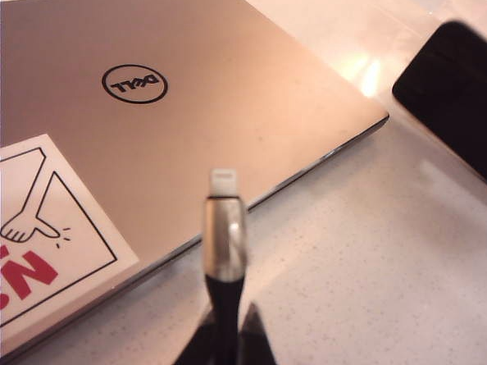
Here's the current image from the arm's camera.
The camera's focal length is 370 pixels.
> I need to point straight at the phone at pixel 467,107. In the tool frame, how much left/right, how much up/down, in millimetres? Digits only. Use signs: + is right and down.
167, 23
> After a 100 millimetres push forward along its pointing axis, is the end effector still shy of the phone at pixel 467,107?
Yes
